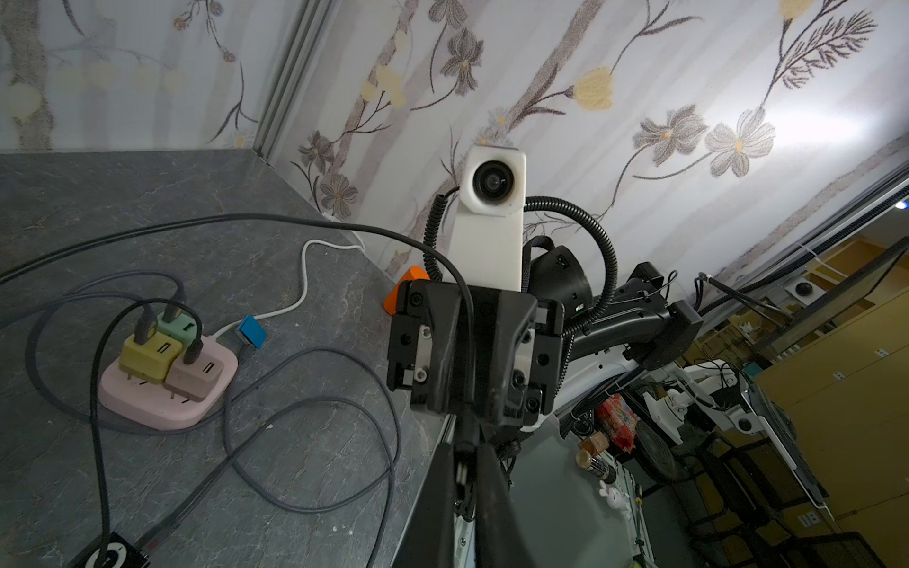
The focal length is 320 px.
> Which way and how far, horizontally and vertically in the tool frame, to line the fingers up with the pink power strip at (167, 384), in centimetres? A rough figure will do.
Left: 31 centimetres, down: 15 centimetres
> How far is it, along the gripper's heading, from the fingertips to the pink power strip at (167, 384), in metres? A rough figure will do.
About 0.19 metres
